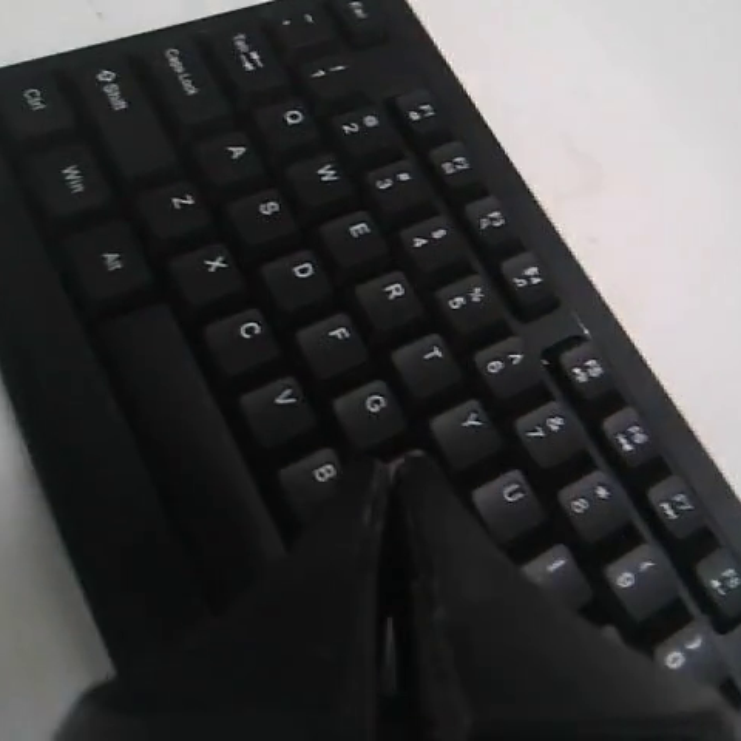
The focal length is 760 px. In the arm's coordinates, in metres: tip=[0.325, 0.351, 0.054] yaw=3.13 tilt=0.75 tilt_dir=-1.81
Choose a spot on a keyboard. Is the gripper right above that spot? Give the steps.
Keyboard: pixel (261, 255)
Where the gripper would land: (333, 574)
Gap right in the image ≈ -0.021 m
Gap up in the image ≈ 0.076 m
Image right, in the arm's axes = (cos(yaw), sin(yaw)) = (cos(3.13), sin(3.13)) = (-1.000, 0.012)
Image up, in the arm's axes = (-sin(yaw), cos(yaw)) = (-0.012, -1.000)
Move = gap right · image right + gap up · image up = -0.021 · (-1.000, 0.012) + 0.076 · (-0.012, -1.000) = (0.020, -0.076) m
New position = tip + move = (0.325, 0.351) + (0.020, -0.076) = (0.345, 0.275) m
Distance to move = √(0.020² + (-0.076)²) = 0.079 m
Lined up (within 0.02 m)? 0.079 ≥ 0.02, so no
